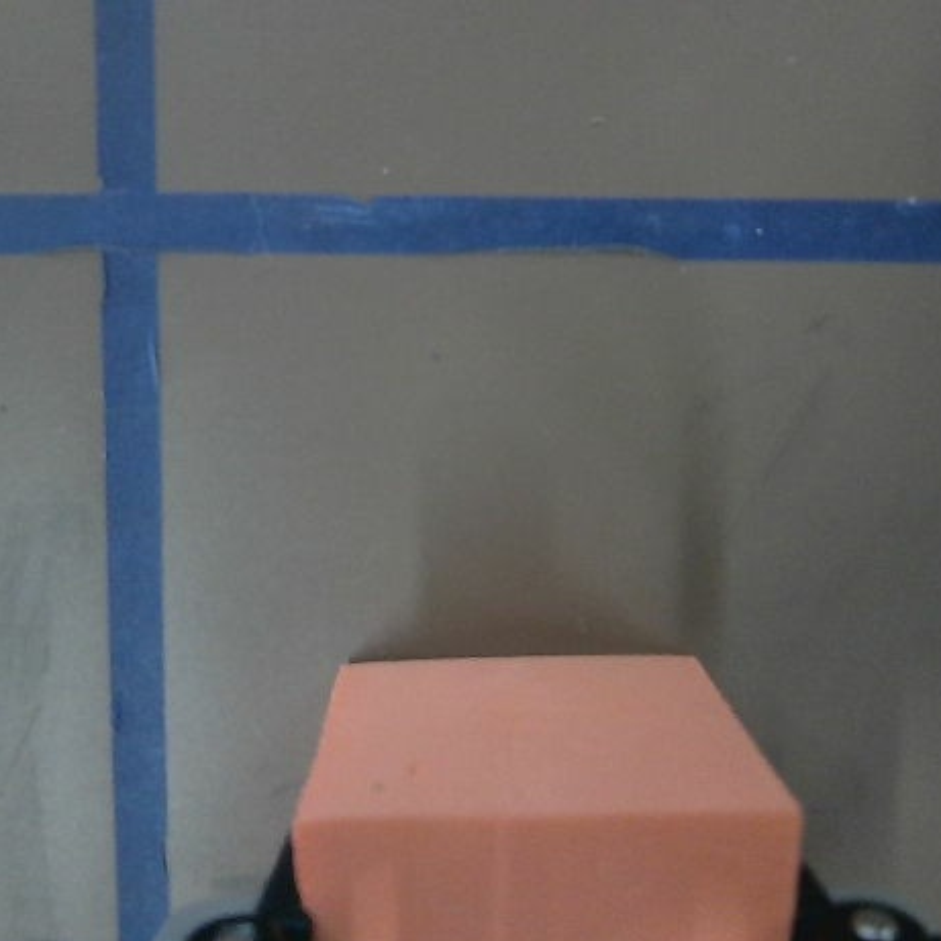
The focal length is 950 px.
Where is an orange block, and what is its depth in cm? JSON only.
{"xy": [523, 817], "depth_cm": 11.3}
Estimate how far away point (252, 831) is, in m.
0.176
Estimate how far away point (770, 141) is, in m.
0.155
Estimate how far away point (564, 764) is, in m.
0.125
